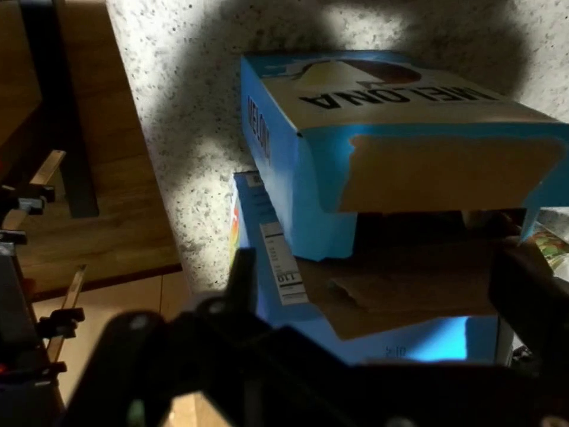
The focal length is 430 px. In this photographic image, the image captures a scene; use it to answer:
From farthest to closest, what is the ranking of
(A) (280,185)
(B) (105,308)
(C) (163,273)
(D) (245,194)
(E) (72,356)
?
1. (C) (163,273)
2. (B) (105,308)
3. (E) (72,356)
4. (D) (245,194)
5. (A) (280,185)

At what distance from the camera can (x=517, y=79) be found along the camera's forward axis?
42.5 centimetres

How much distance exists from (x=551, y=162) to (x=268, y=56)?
22.5 centimetres

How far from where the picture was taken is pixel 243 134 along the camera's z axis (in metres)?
0.381

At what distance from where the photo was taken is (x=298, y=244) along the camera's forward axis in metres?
0.205

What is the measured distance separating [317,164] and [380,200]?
0.028m

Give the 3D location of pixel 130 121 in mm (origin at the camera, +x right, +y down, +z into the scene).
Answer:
(-443, -263, 1254)

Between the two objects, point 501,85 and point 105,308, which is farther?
point 105,308

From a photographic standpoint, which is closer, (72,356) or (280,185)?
(280,185)

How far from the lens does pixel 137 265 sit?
148.9 cm

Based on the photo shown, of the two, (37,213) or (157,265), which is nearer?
(37,213)

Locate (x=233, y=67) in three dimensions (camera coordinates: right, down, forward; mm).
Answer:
(-43, -122, 366)

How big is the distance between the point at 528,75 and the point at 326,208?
1.208 feet

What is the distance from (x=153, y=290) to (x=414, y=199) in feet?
4.207

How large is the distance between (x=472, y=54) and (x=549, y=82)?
0.321ft

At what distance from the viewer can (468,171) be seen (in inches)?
6.96

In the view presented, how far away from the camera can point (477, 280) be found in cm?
19.8

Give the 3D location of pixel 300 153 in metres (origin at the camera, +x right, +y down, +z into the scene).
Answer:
(0.007, -0.025, 0.181)

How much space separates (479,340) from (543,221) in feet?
1.137

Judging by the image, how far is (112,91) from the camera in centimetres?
120.1

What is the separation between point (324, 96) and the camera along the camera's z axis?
231 mm

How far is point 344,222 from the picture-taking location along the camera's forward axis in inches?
7.73

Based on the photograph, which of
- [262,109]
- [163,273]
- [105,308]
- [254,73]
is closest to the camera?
[262,109]
